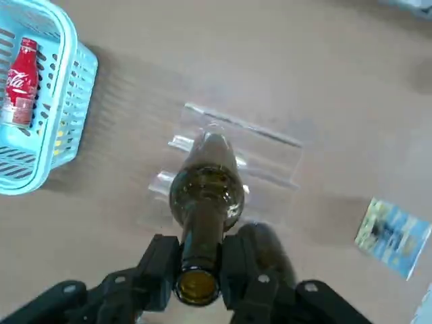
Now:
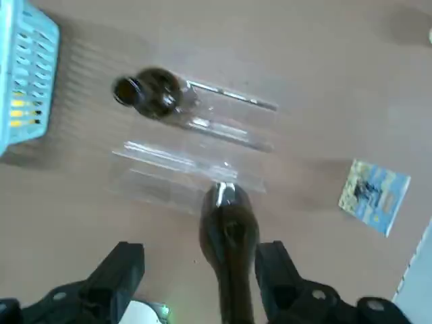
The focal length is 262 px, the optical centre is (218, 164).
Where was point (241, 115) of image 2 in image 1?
[267, 151]
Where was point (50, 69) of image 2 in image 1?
[86, 98]
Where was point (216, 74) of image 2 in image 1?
[246, 111]
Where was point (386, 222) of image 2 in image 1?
[406, 266]
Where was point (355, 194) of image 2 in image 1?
[373, 233]
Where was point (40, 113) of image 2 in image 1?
[73, 139]
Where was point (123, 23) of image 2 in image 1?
[161, 58]
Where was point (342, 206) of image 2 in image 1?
[359, 243]
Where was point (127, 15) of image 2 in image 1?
[165, 51]
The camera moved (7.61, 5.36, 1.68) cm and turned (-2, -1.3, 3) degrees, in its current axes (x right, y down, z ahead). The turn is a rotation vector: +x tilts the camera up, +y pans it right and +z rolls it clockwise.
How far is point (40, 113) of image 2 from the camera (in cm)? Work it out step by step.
In image 1: (73, 139)
Lens distortion: small
Without the rotation = (73, 139) rotated by (2, 1.3, -3) degrees = (79, 138)
Disparity in x = 79 - 40 = 39 px
Pixels from centre = 79 - 218 = -139 px
Depth = (focal length · move right - pixels from centre · move ahead) / disparity = (262 · 7.61 - (-139) · 1.68) / 39 = (1993.82 - (-233.52)) / 39 = 2227.34 / 39 = 57.1 cm
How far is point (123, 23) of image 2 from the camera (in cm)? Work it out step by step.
In image 1: (161, 58)
Lens distortion: small
Without the rotation = (161, 58) rotated by (2, 1.3, -3) degrees = (161, 51)
Disparity in x = 161 - 123 = 38 px
Pixels from centre = 161 - 218 = -57 px
Depth = (focal length · move right - pixels from centre · move ahead) / disparity = (262 · 7.61 - (-57) · 1.68) / 38 = (1993.82 - (-95.76)) / 38 = 2089.58 / 38 = 55.0 cm
